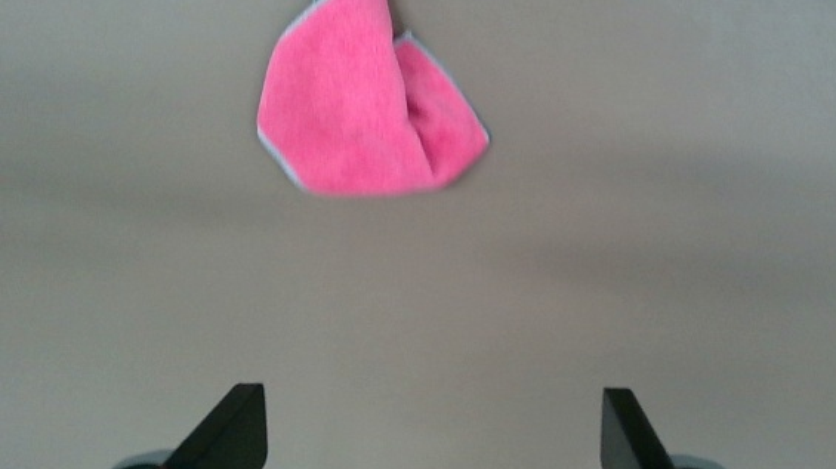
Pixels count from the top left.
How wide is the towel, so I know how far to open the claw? 16.1 centimetres
